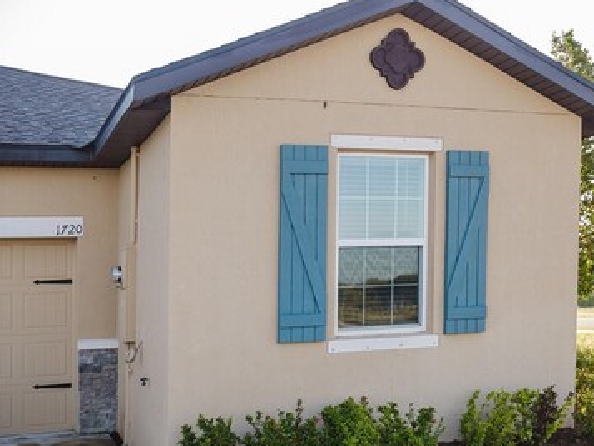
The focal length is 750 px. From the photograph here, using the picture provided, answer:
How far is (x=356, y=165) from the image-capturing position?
7.50 metres

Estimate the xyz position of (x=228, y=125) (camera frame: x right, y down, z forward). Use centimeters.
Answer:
(-62, -89, 690)

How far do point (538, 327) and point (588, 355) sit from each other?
3754mm

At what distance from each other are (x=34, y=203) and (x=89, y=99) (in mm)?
2916

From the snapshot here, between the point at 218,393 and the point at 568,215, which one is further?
the point at 568,215

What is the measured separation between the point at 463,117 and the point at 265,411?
3.59m

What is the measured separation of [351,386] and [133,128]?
331cm

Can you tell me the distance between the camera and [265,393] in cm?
701

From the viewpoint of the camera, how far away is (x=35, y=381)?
912cm

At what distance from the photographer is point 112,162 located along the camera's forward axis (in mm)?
9027

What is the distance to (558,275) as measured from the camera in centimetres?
832

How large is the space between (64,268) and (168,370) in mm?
3221

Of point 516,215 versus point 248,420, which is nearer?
point 248,420

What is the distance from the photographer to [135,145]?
8.12 m

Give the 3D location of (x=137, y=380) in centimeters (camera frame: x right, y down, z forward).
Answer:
(-171, 168, 799)

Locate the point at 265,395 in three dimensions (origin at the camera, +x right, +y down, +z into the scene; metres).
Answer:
(-0.30, 1.61, 7.01)

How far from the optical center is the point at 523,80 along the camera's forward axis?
26.7ft

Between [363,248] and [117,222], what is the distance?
134 inches

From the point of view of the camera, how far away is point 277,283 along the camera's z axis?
703 centimetres

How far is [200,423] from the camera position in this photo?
6.50 m

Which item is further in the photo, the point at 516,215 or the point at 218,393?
the point at 516,215
